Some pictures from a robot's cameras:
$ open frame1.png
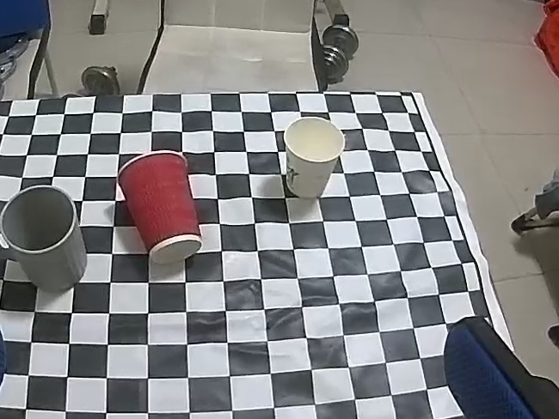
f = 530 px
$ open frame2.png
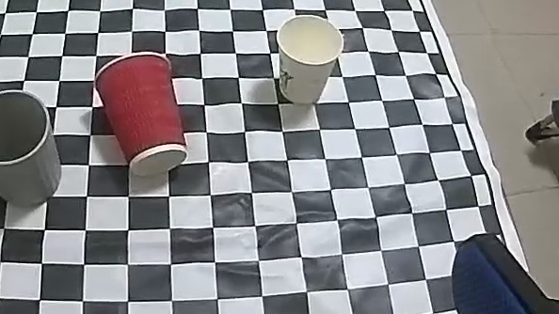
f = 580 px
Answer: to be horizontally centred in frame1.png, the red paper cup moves right.
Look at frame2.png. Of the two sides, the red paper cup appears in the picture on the left.
